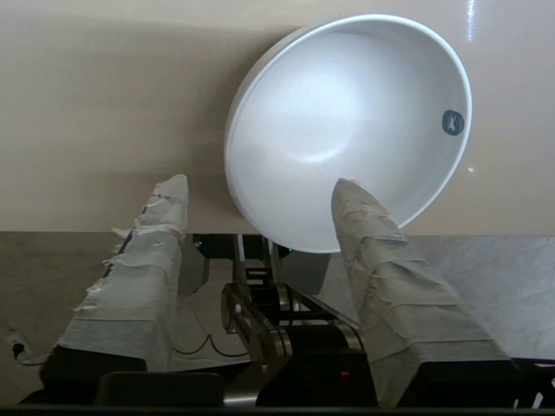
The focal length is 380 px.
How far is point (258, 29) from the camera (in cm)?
19.2
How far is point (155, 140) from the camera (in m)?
0.217
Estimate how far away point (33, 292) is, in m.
1.391
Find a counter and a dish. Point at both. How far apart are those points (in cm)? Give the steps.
Counter: at (33, 115), depth ≈ 19.9 cm
Dish: at (350, 115), depth ≈ 21.5 cm
Difference across the image ≈ 17.4 cm
Depth difference = 21.5 - 19.9 = 1.6 cm
Distance = √(difference across the image² + depth difference²) = √(17.4² + 1.6²) = 17.5 cm
